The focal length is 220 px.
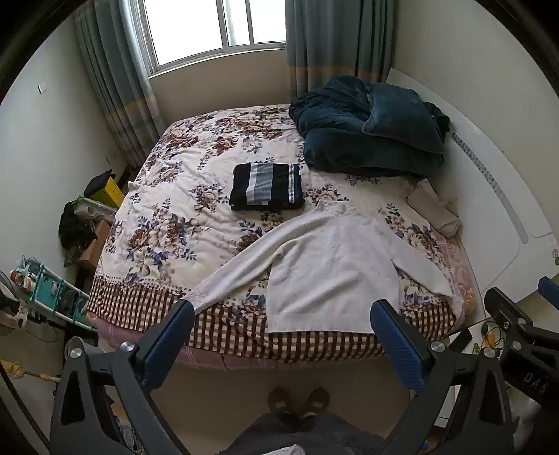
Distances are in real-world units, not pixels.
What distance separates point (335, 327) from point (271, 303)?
0.138 meters

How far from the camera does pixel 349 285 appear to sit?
432 mm

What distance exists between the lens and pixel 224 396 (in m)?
0.762

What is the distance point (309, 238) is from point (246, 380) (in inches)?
29.61

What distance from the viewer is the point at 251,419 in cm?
70.0

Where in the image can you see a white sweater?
(332, 265)

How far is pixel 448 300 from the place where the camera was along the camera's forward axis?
0.391 metres

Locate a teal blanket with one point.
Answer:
(370, 129)

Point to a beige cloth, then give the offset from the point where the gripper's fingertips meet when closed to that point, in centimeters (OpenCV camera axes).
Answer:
[433, 207], offset (47.6, -12.3, 40.1)

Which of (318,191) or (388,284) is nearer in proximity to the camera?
(388,284)

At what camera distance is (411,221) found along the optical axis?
537mm

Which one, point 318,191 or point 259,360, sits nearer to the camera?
point 259,360

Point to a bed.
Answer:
[182,189]

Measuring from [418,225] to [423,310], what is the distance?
0.254 meters

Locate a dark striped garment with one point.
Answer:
(267, 187)

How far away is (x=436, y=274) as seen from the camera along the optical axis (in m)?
0.435

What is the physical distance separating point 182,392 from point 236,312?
0.796 m

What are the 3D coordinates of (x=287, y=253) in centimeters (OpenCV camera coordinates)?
(1.8, 4.1, 48.5)

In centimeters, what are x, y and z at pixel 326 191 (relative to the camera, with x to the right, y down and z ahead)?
(13.5, -12.7, 59.9)

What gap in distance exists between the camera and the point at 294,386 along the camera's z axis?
0.792 meters

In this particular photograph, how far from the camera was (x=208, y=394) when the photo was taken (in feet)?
2.506

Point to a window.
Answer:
(217, 27)
